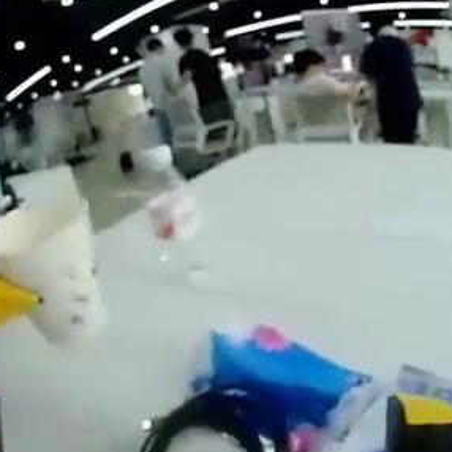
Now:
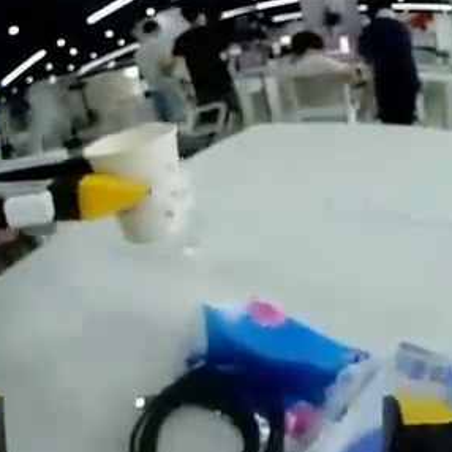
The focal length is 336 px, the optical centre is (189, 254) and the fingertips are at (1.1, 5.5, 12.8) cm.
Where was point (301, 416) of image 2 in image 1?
[304, 438]
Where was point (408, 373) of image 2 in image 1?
[411, 392]
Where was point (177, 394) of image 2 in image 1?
[183, 416]
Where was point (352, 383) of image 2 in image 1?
[354, 406]
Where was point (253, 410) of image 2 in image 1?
[258, 432]
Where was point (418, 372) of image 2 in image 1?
[420, 391]
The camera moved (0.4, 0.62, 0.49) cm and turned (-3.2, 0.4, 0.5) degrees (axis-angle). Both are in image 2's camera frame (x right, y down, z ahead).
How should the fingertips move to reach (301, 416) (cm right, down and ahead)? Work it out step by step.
Match in image 1: (304, 438)
Lens distortion: too large to triangulate
Depth ≈ 19.8 cm
Right of the camera ≈ 7.5 cm
Down from the camera ≈ 10.9 cm
From the fingertips = (right, down, depth) - fingertips = (7.5, 10.9, 19.8) - (1.1, 5.5, 12.8) = (6.4, 5.4, 7.0) cm
Between the fingers? no
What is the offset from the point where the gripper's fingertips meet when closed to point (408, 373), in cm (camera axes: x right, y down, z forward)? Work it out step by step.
Match in image 1: (411, 392)
Lens distortion: too large to triangulate
Depth ≈ 19.6 cm
Right of the camera ≈ 16.0 cm
Down from the camera ≈ 8.7 cm
From the fingertips = (right, down, depth) - fingertips = (16.0, 8.7, 19.6) - (1.1, 5.5, 12.8) = (14.9, 3.2, 6.8) cm
Between the fingers? no
